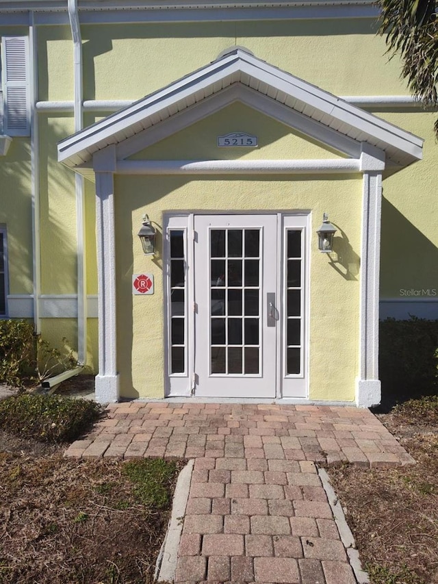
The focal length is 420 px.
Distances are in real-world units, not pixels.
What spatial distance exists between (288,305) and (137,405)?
8.03 feet

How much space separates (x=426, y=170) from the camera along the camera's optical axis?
23.7 feet

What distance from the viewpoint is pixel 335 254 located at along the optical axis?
5574mm

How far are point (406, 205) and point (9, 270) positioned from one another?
7.11 metres

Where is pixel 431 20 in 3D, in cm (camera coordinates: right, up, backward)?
(238, 304, -468)

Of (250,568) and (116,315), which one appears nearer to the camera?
(250,568)

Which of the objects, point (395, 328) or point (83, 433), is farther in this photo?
point (395, 328)

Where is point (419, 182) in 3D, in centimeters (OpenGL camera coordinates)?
(347, 189, -724)

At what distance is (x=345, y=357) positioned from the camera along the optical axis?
564cm

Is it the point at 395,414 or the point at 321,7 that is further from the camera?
the point at 321,7

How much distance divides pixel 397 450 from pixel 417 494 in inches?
30.1

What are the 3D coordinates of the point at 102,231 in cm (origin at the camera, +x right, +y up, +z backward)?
(-156, 81, -563)

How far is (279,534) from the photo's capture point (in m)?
3.07

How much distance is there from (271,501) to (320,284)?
2.96 m

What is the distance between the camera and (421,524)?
10.6 feet

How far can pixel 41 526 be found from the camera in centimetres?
318

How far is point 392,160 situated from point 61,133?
5.55 meters

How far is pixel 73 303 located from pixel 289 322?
3.95 m

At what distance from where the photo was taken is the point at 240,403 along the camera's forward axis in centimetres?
568

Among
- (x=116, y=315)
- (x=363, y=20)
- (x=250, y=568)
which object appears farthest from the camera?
(x=363, y=20)

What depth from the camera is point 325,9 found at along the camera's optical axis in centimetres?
726

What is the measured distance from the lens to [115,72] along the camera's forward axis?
7418 millimetres

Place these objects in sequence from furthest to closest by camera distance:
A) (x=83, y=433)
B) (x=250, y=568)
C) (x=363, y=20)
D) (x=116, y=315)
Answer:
(x=363, y=20)
(x=116, y=315)
(x=83, y=433)
(x=250, y=568)
